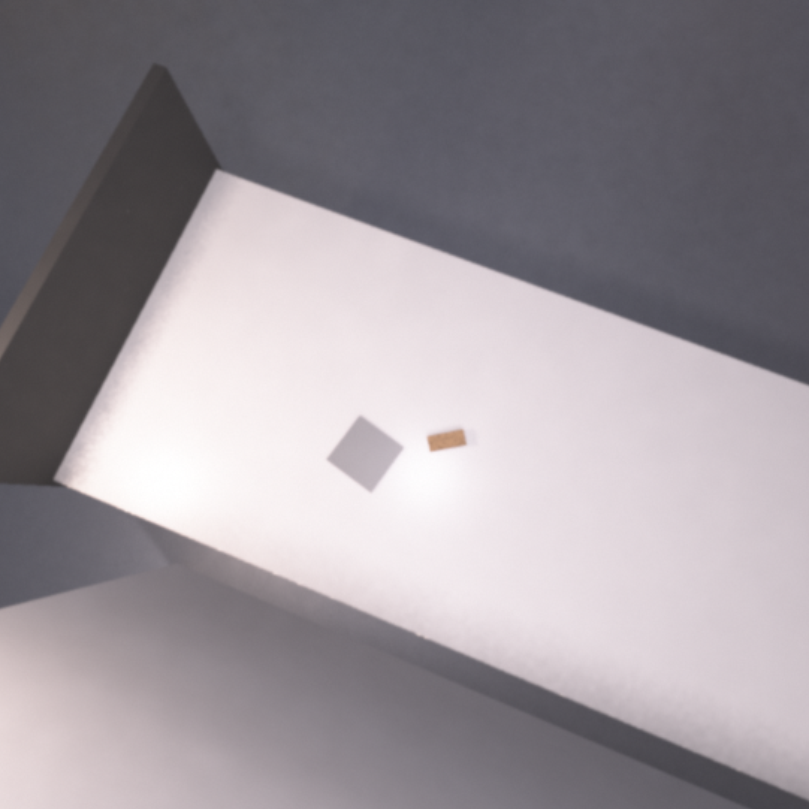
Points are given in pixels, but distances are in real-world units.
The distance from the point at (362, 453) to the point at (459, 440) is 15.3 centimeters.
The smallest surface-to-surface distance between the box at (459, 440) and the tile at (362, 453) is 3.7 centimeters.
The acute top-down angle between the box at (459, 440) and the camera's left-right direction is 11 degrees.
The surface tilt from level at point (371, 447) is 0 degrees.
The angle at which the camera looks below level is 78 degrees.
